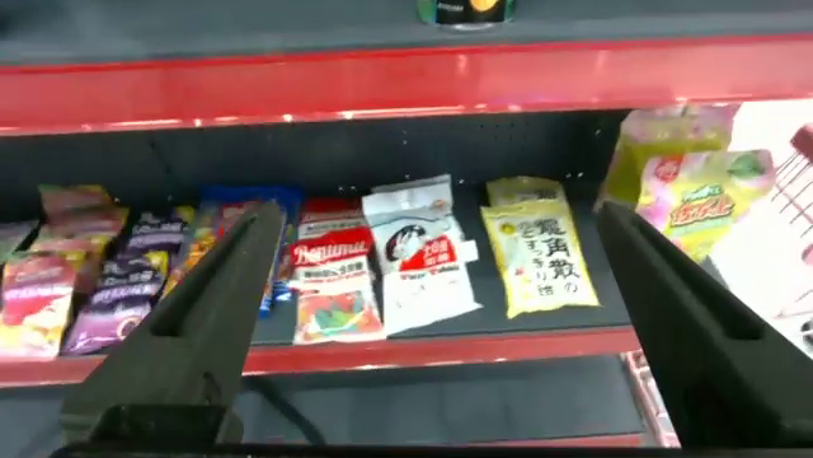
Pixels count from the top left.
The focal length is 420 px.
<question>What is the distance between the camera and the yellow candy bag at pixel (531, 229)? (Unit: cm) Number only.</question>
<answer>65.4</answer>
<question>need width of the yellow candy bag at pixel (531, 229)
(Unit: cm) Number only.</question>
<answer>12.9</answer>
